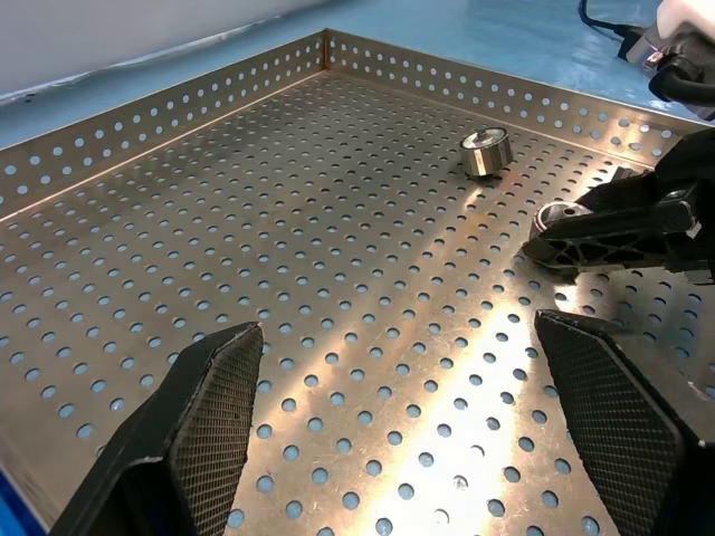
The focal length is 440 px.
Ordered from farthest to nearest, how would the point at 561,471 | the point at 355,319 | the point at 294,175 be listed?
the point at 294,175 > the point at 355,319 > the point at 561,471

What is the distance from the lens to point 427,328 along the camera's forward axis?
0.235 metres

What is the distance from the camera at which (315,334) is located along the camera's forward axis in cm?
23.0

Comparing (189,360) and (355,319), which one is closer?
(189,360)

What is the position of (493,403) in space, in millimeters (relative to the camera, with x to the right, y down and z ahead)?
(63, 62, 205)

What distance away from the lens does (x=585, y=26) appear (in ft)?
2.075

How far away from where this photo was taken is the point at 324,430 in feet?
0.633

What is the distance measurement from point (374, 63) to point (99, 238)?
12.07 inches

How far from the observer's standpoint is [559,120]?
14.71 inches

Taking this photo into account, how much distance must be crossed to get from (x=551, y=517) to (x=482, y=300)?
11.2 cm

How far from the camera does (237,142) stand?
1.195 feet

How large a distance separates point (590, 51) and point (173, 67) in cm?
51.3

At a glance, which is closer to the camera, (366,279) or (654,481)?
(654,481)

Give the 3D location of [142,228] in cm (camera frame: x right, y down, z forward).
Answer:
(-14.0, -2.8, 28.5)

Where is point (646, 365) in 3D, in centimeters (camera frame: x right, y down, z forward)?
(4.6, 1.5, 7.0)

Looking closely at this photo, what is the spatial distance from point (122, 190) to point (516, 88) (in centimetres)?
32.8

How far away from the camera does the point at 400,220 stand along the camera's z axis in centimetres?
29.8

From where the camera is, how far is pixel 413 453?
18.7cm

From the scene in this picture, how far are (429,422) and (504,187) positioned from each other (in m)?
0.202

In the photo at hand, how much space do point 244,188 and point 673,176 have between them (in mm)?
256

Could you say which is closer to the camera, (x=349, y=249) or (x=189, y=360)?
(x=189, y=360)

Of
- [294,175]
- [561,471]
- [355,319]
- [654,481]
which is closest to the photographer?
[654,481]

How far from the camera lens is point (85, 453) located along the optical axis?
18.7 centimetres
